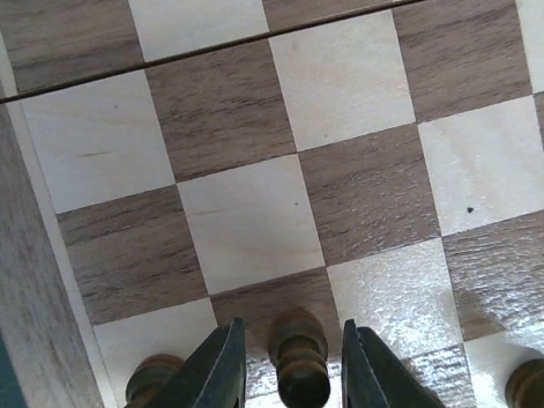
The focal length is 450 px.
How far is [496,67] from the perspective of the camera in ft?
0.356

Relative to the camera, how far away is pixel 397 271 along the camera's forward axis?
0.378 feet

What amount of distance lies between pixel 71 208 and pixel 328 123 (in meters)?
0.067

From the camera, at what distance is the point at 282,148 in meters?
0.111

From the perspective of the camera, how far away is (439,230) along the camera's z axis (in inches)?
4.49

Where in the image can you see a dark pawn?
(303, 375)

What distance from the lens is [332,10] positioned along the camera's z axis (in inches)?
4.21

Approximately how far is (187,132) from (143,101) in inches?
0.50

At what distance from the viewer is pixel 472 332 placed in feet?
0.386

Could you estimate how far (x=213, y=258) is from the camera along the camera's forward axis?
0.377 ft

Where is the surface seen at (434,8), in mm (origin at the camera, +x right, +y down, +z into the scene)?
(40, -47, 107)

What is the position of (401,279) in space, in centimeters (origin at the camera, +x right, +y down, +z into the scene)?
(3.3, 1.9, 11.6)

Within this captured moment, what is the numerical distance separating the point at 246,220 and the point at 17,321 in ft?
0.207

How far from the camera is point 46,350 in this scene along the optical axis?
0.387 ft
